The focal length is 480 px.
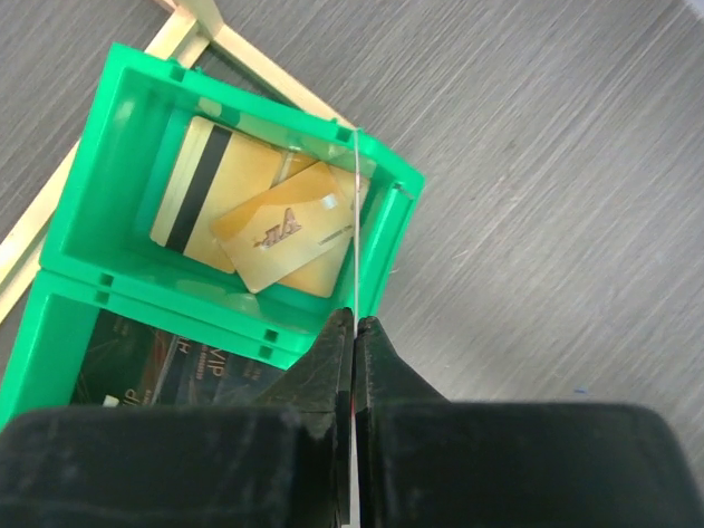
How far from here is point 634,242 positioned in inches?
13.61

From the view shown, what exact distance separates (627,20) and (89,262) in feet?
1.253

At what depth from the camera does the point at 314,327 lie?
0.287 metres

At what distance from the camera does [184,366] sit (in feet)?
1.041

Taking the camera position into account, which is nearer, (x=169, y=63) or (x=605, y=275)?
(x=169, y=63)

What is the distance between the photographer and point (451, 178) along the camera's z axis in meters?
0.336

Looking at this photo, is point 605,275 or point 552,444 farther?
point 605,275

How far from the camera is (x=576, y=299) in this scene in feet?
1.136

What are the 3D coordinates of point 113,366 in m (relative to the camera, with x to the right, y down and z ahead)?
(-0.155, 0.067, 0.316)

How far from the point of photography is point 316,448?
0.144 feet

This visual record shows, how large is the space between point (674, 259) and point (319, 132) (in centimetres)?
28.1

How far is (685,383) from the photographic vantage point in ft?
1.164

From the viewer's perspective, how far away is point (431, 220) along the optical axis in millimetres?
337

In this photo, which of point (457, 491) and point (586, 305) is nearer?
point (457, 491)

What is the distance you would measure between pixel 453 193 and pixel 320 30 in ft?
0.466

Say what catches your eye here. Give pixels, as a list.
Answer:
- card [355, 218]

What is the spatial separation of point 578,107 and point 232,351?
28.5cm

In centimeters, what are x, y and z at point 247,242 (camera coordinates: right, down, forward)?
(-6.8, -1.4, 31.6)
